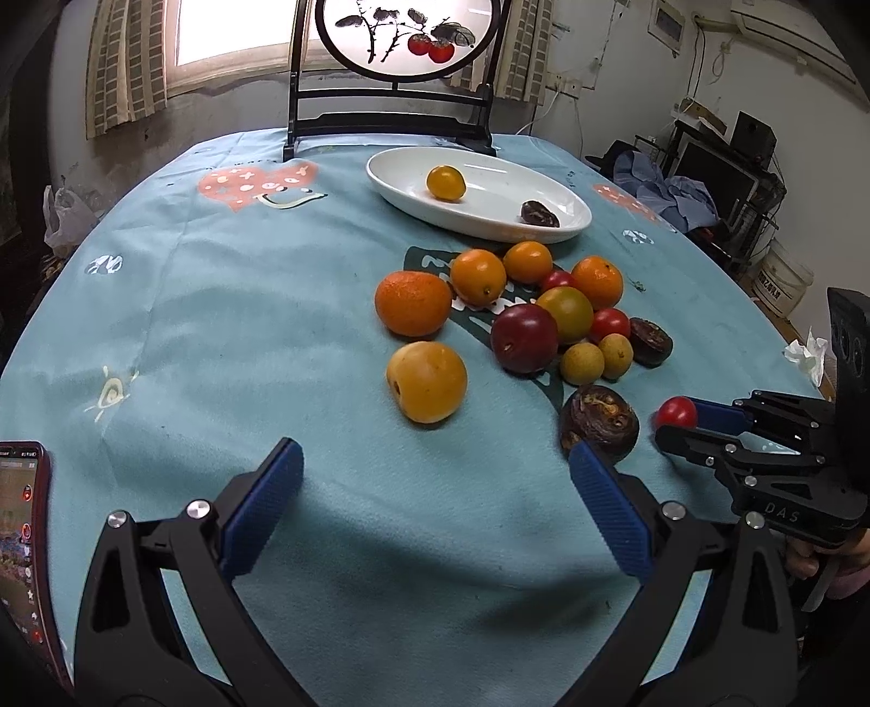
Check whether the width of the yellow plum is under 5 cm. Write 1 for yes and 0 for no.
1
